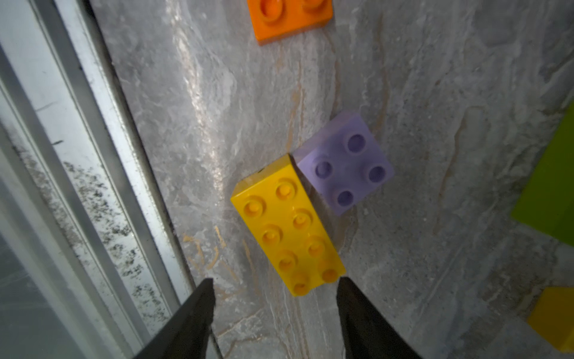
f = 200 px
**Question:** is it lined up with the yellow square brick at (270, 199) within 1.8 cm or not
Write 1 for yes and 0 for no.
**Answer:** 0

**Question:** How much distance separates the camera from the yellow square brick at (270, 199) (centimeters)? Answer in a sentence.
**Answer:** From where the picture was taken, the yellow square brick at (270, 199) is about 9 cm away.

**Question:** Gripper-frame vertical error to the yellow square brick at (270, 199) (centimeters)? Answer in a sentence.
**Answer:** The up/down offset of the yellow square brick at (270, 199) from the tool axis, in the gripper's frame, is 4 cm up.

